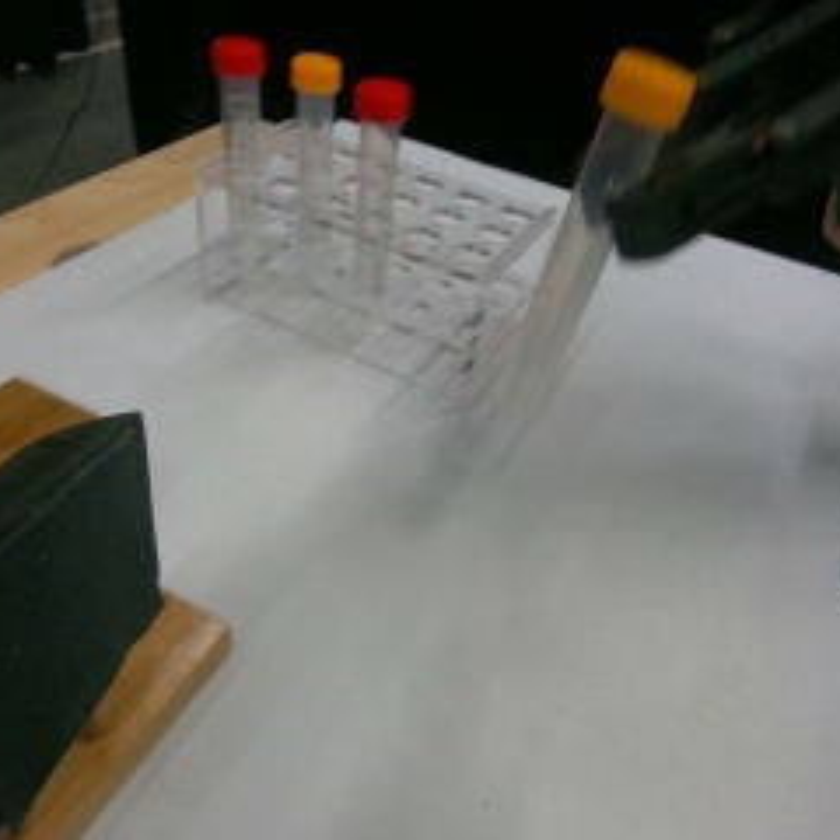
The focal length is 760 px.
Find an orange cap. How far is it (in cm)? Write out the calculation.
Location: (649, 82)
Edge pixels: (609, 71), (688, 107)
Apparent span = √((688 − 609)² + (107 − 71)²) = 87 px
Actual span ≈ 2.1 cm
Depth = focal length × actual span / apparent span = 760 × 2.1 / 87 = 18.3 cm
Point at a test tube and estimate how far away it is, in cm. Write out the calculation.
Location: (383, 96)
Edge pixels: (383, 78), (383, 295)
Apparent span = 295 − 78 = 217 px
Actual span ≈ 9.1 cm
Depth = focal length × actual span / apparent span = 760 × 9.1 / 217 = 31.9 cm
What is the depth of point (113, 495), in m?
0.08
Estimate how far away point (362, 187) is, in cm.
32.4
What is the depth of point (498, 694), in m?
0.25
